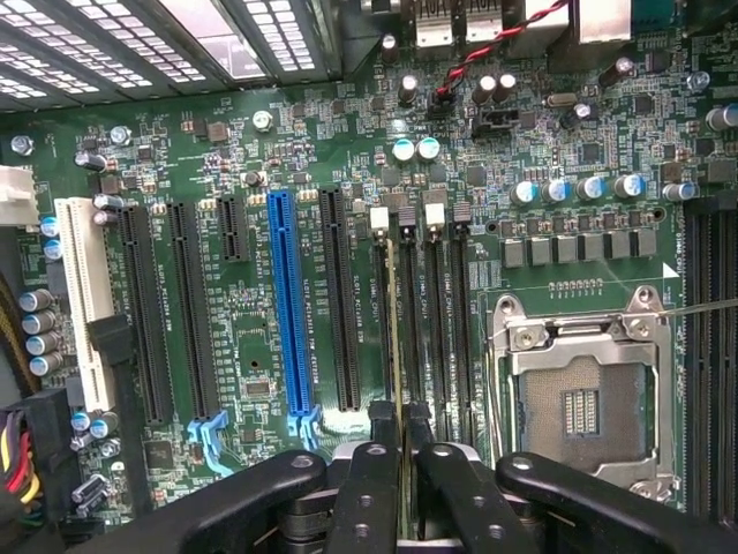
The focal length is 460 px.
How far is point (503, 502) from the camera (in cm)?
8.3
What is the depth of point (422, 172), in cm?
18.3
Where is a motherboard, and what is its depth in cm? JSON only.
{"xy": [314, 251], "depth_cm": 18.7}
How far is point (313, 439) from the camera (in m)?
0.185
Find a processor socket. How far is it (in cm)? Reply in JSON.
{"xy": [582, 383], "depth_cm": 18.7}
